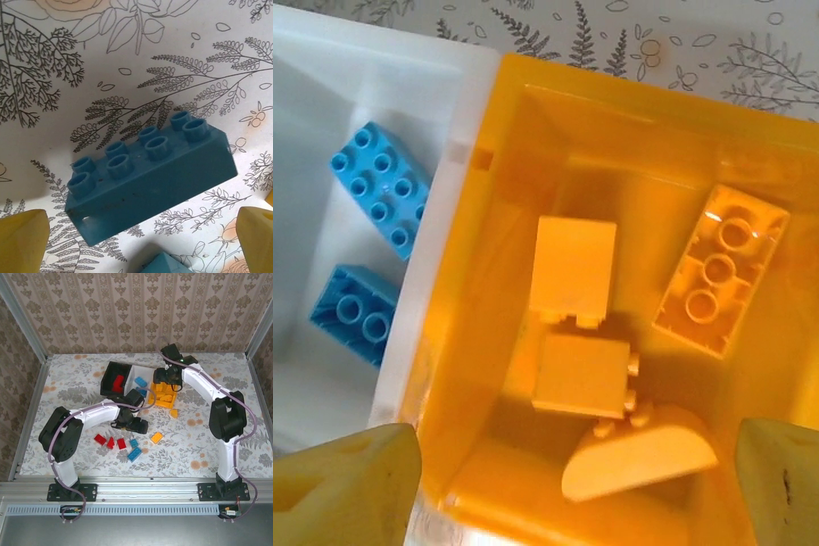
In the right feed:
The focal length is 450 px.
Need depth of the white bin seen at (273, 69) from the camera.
Close to 19.1cm.
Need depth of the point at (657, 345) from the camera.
Close to 20.0cm.
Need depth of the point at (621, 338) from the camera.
Close to 20.4cm.
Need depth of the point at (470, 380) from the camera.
Close to 17.2cm.
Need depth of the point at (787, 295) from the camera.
Close to 14.7cm.
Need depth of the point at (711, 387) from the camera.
Close to 19.5cm.
